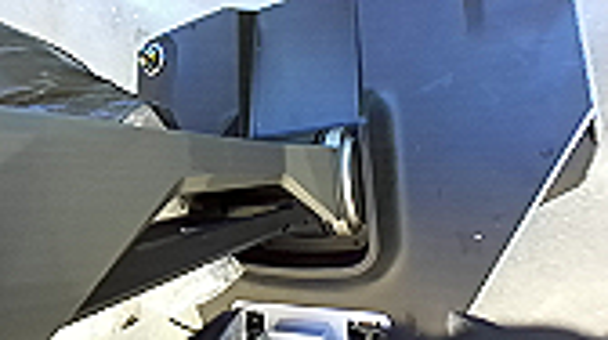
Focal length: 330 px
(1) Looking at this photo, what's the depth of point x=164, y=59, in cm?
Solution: 56.8 cm.
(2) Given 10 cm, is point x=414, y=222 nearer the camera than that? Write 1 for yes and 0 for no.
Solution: 0
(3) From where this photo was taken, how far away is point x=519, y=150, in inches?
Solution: 13.1 in.
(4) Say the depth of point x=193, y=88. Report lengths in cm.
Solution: 54.4 cm.
